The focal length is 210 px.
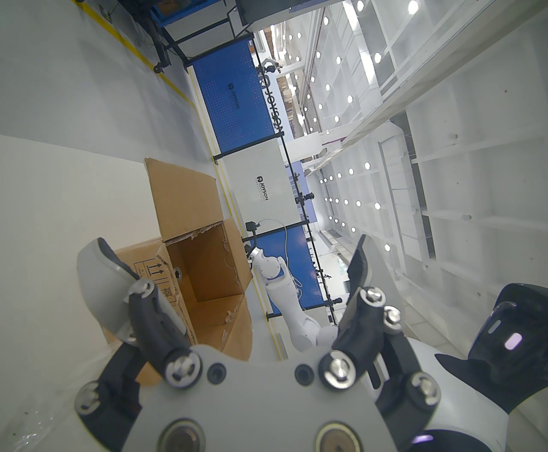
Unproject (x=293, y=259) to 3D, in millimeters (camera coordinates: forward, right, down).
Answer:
(3459, 537, 503)

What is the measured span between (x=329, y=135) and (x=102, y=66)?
5.429 m

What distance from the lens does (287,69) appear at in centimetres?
609.9

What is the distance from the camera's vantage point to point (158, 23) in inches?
82.69

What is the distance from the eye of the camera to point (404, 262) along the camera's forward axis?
5.509 m

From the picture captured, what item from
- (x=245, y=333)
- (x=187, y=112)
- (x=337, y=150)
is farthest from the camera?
(x=337, y=150)

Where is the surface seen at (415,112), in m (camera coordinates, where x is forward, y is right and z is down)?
(4.380, 3.432, -2.621)

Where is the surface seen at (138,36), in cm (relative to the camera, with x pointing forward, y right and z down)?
(186.7, -122.6, -191.1)

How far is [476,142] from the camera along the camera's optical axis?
343.3 cm

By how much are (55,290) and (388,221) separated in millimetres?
6945

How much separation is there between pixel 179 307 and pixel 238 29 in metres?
3.121

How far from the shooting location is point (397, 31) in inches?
143.34

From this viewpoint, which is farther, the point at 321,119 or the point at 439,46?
the point at 321,119

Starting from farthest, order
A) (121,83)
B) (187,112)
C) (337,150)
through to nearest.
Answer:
1. (337,150)
2. (187,112)
3. (121,83)

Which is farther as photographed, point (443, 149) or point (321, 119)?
point (321, 119)

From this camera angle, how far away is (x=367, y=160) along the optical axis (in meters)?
6.011

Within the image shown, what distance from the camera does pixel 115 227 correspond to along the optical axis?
0.409m

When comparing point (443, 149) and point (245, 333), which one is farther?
point (443, 149)

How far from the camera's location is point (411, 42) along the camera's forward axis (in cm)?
356.2

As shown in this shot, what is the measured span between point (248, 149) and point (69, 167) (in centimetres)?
300.3

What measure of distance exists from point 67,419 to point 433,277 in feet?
21.393

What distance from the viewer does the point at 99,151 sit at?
3.766 ft

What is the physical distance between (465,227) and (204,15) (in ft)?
18.652
